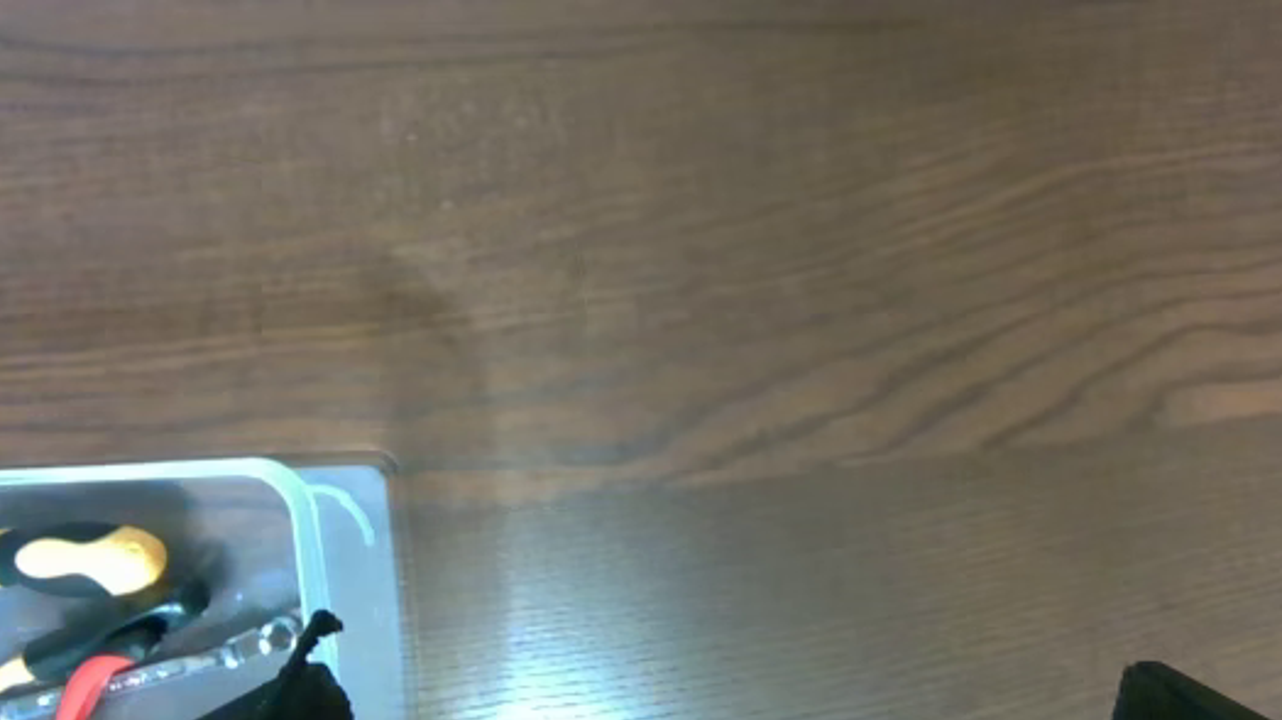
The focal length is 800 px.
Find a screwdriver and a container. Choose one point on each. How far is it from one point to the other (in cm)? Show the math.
Screwdriver: at (72, 559), depth ≈ 31.6 cm
Container: at (277, 530), depth ≈ 34.8 cm
Offset across the image ≈ 6.6 cm
Depth offset = 34.8 − 31.6 = 3.2 cm
Total distance = √(offset across the image² + depth offset²) = √(6.6² + 3.2²) = 7.3 cm
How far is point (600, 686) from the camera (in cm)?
35.7
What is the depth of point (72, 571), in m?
0.315
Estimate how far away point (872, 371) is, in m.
0.354
